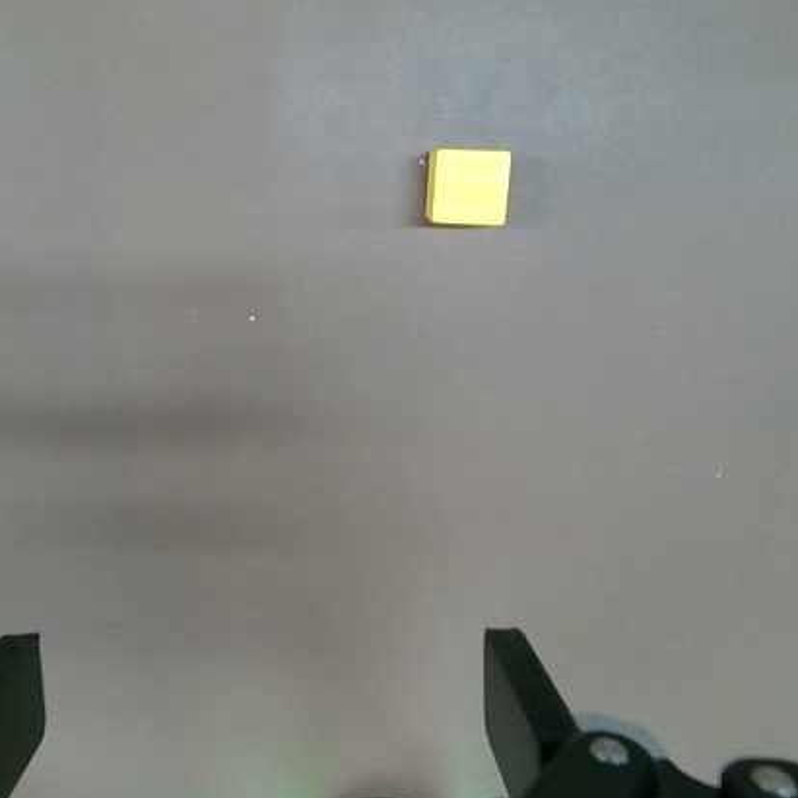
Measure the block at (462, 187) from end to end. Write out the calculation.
Real size ≈ 5.8 cm
Edges: (424, 187), (509, 187)
Size in pixels = 509 - 424 = 85 px
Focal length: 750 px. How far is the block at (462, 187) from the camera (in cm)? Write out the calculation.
Distance from the camera = focal length · real size / size in pixels = 750 · 5.8 / 85 = 51.2 cm
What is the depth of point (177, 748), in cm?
69.6
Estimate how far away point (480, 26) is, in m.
0.52
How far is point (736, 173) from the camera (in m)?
0.54
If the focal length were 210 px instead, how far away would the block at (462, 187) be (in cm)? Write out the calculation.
Distance from the camera = focal length · real size / size in pixels = 210 · 5.8 / 85 = 14.3 cm
